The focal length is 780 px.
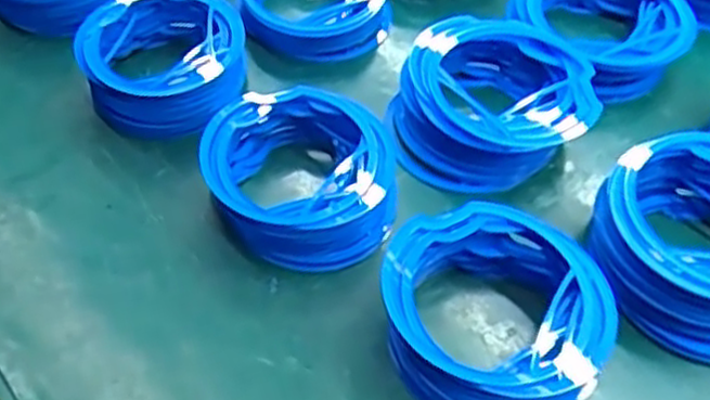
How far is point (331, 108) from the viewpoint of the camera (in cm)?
44.3

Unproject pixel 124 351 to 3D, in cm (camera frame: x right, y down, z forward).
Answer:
(-11.3, 7.4, 37.5)

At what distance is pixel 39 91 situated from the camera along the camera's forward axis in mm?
479

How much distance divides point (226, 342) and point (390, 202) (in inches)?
4.51

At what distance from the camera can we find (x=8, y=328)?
14.84 inches

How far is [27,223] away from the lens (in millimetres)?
421

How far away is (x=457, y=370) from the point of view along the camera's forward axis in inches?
14.26

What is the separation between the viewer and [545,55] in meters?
0.49

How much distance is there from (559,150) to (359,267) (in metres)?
0.14

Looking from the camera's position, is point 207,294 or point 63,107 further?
point 63,107

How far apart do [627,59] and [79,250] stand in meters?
0.34

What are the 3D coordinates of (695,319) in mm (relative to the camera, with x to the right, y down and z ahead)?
(159, 56, 405)

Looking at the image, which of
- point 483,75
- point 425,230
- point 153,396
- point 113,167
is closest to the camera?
point 153,396

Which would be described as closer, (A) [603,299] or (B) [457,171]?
(A) [603,299]

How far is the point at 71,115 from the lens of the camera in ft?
1.55

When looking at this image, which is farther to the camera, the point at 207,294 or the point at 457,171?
the point at 457,171

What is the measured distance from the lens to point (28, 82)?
0.48m

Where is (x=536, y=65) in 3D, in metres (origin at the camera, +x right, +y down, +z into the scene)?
(0.110, -0.084, 0.508)

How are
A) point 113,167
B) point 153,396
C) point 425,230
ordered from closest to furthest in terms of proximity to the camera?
point 153,396
point 425,230
point 113,167

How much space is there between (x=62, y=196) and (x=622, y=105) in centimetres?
34.2

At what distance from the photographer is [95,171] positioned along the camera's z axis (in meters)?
0.44

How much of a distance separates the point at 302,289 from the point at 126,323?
9.3 centimetres

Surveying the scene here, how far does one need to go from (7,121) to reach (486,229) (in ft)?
0.96
